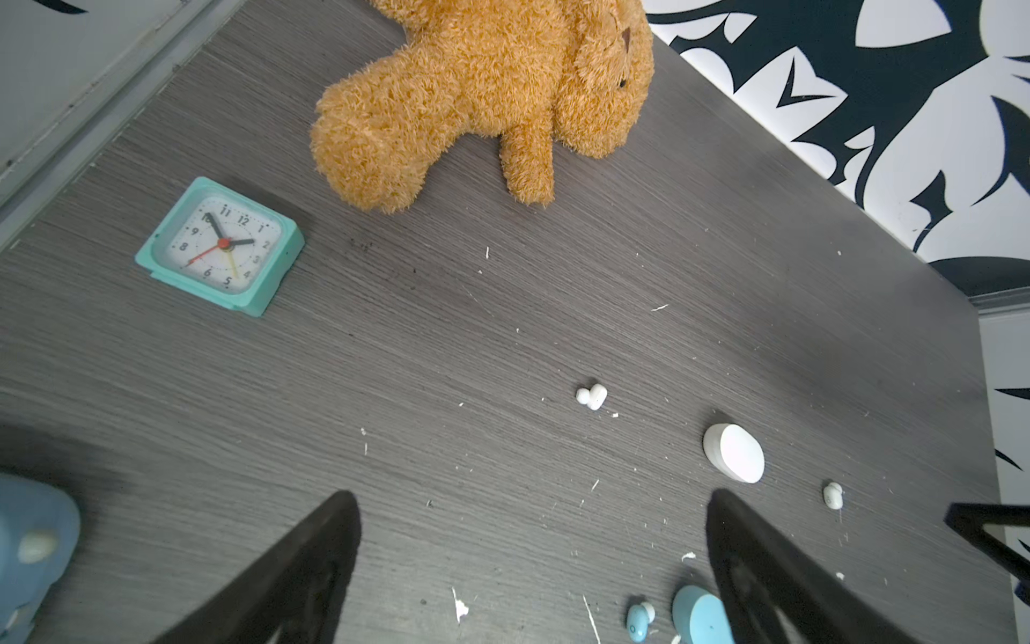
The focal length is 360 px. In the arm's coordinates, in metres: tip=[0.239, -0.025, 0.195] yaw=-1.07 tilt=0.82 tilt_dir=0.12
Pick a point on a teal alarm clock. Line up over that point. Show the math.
Teal alarm clock: pixel (223, 247)
Where the gripper would land: (427, 455)
Offset right in the picture ≈ -0.134 m
Offset up in the picture ≈ 0.116 m
Picture right, in the arm's axes = (cos(yaw), sin(yaw)) = (cos(-1.07), sin(-1.07)) = (0.480, -0.877)
Picture up, in the arm's axes = (-sin(yaw), cos(yaw)) = (0.877, 0.480)
Move = offset right × picture right + offset up × picture up = -0.134 × (0.480, -0.877) + 0.116 × (0.877, 0.480) = (0.037, 0.173) m
Target = tip + move = (0.239, -0.025) + (0.037, 0.173) = (0.276, 0.148) m
Distance to move = √(0.037² + 0.173²) = 0.177 m
Lined up before moving (within 0.02 m)? 0.177 ≥ 0.02, so no
